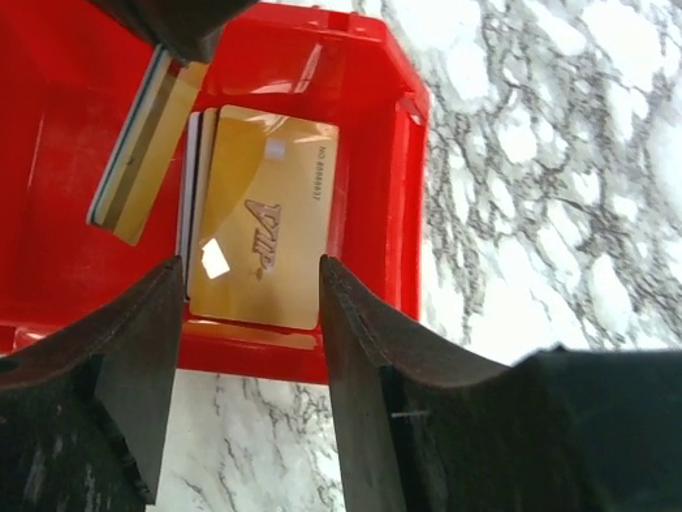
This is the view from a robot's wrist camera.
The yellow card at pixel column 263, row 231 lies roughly 0.07 metres from the fingertips.
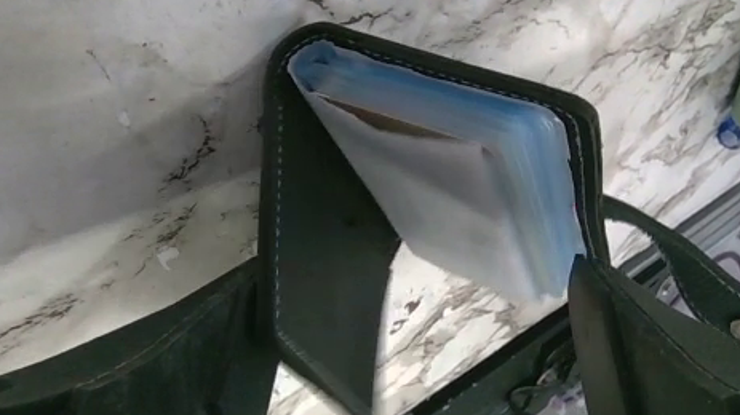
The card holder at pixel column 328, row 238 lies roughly 0.03 metres from the fingertips.
